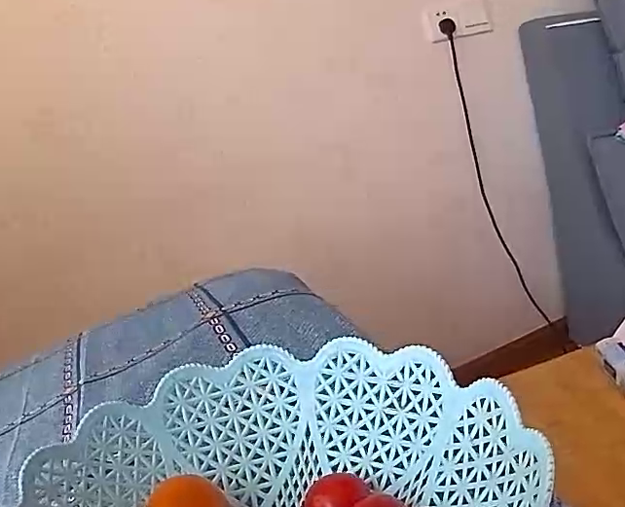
Between the spot at (x=544, y=460) and the spot at (x=319, y=54), the object deeper in the scene is the spot at (x=319, y=54).
The spot at (x=481, y=249) has a depth from the camera of 145 centimetres.
The distance from the camera to the spot at (x=107, y=103) comes out to 110 centimetres.
